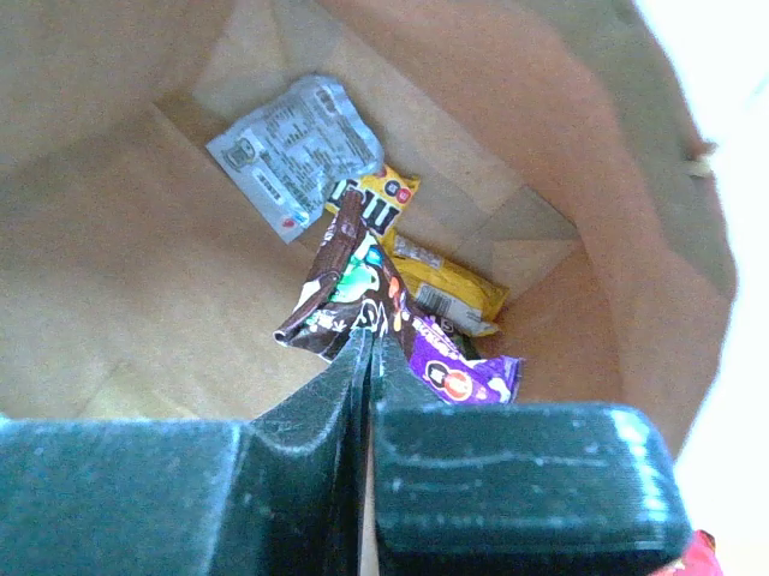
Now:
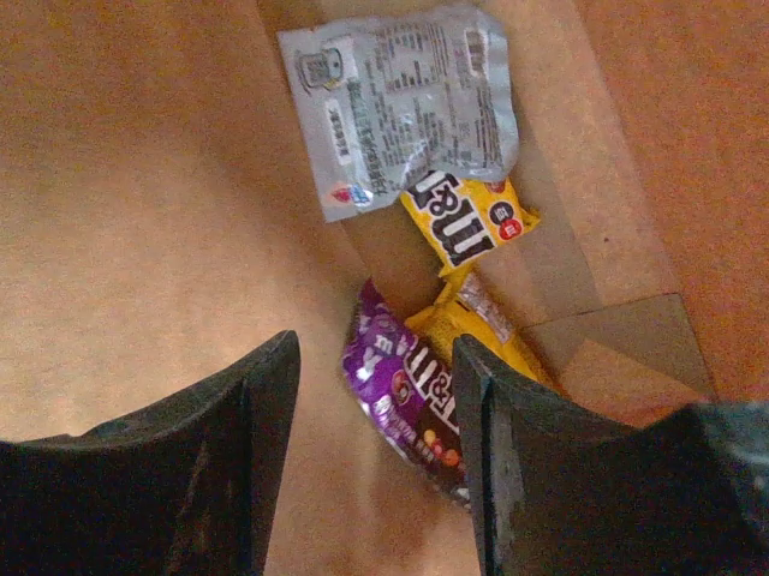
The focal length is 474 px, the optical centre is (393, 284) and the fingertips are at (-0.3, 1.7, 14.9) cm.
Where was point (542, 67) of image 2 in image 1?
[371, 90]
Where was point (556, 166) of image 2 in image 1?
[412, 142]
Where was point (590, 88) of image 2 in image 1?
[406, 89]
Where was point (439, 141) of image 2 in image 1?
[329, 163]
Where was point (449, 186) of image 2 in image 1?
[353, 187]
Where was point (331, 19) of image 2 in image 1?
[233, 122]
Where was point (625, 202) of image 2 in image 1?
[464, 145]
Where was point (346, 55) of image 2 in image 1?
[251, 139]
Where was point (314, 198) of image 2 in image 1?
[272, 232]
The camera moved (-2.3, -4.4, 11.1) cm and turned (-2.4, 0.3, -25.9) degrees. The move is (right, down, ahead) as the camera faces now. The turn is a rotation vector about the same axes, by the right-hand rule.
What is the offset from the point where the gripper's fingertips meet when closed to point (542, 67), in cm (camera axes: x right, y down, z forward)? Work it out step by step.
Match in image 1: (371, 90)
Lens distortion: small
Without the rotation = (371, 90) rotated by (2.4, -0.3, 25.9) degrees = (461, 77)
Disparity in x = 461 - 542 = -81 px
Pixels from centre = 461 - 393 = 68 px
Depth = (focal length * move right - pixels from centre * move ahead) / disparity = (474 * (-2.3) - 68 * 11.1) / (-81) = (-1090.2 - 754.8) / (-81) = -1845 / (-81) = 22.8 cm
Right of the camera = (x - centre x) * depth / focal length = (542 - 393) * 22.8 / 474 = 7.2 cm
Down from the camera = (y - centre y) * depth / focal length = (67 - 284) * 22.8 / 474 = -10.4 cm
Offset = (right, down, depth) - fingertips = (7.2, -10.4, 22.8) - (-0.3, 1.7, 14.9) = (7.5, -12.1, 7.9) cm
If I closed now, would that point be between the fingertips? no
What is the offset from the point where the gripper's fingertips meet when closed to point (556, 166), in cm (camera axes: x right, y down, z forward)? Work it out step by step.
Match in image 1: (412, 142)
Lens distortion: small
Without the rotation = (412, 142) rotated by (2.4, -0.3, 25.9) degrees = (475, 143)
Disparity in x = 475 - 556 = -81 px
Pixels from centre = 475 - 393 = 82 px
Depth = (focal length * move right - pixels from centre * move ahead) / disparity = (474 * (-2.3) - 82 * 11.1) / (-81) = (-1090.2 - 910.2) / (-81) = -2000.4 / (-81) = 24.7 cm
Right of the camera = (x - centre x) * depth / focal length = (556 - 393) * 24.7 / 474 = 8.5 cm
Down from the camera = (y - centre y) * depth / focal length = (166 - 284) * 24.7 / 474 = -6.1 cm
Offset = (right, down, depth) - fingertips = (8.5, -6.1, 24.7) - (-0.3, 1.7, 14.9) = (8.8, -7.8, 9.8) cm
If I closed now, would that point be between the fingertips? no
